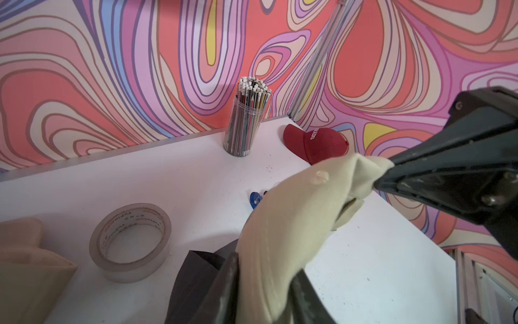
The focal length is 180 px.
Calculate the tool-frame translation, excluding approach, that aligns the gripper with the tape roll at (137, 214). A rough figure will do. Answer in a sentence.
Move 200 millimeters to the left and 121 millimeters down.
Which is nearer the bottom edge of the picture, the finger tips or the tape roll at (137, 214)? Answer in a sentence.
The finger tips are closer to the bottom edge than the tape roll at (137, 214).
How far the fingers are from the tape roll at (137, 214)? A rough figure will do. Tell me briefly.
Something like 286 millimeters.
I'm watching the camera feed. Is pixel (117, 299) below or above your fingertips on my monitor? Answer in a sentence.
In the shot, pixel (117, 299) is below the fingertips.
